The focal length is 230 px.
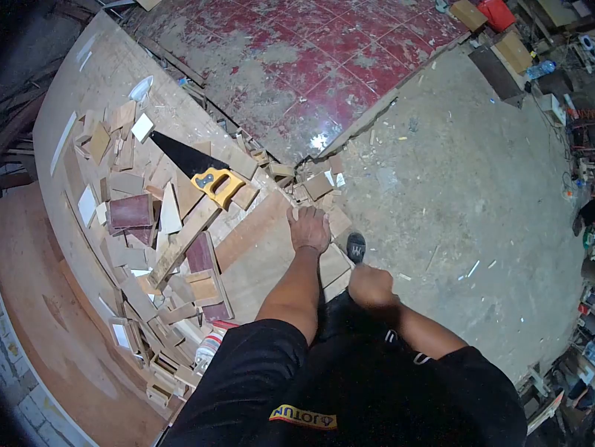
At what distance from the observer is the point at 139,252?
27.88 inches

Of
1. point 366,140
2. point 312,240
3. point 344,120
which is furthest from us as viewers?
point 366,140

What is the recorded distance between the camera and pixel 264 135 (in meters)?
1.198

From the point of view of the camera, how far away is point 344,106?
1103 mm

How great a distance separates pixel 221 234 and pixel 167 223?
193 mm

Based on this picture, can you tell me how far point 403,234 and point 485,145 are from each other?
916mm

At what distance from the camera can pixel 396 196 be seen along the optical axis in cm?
129.1

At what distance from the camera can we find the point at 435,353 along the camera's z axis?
1.053 feet

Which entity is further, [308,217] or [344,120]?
[344,120]

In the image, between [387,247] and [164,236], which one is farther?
[387,247]

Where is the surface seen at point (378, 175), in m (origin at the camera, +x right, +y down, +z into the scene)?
(0.476, -0.290, 1.276)

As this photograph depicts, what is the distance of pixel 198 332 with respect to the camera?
0.717 meters

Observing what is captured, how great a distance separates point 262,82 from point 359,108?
0.572m

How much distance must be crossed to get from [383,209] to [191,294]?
44.24 inches

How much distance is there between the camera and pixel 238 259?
656mm

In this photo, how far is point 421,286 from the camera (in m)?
1.380

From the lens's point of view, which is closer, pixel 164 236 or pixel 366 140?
pixel 164 236

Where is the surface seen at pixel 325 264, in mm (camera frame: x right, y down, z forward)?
(75, 112, 623)

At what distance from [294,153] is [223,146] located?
0.633 m

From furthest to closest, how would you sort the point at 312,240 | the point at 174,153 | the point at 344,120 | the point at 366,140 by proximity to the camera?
the point at 366,140 → the point at 344,120 → the point at 174,153 → the point at 312,240

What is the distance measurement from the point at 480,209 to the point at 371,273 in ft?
4.566

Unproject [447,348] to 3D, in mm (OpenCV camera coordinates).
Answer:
(285, 241, 320)

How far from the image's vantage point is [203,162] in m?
0.624
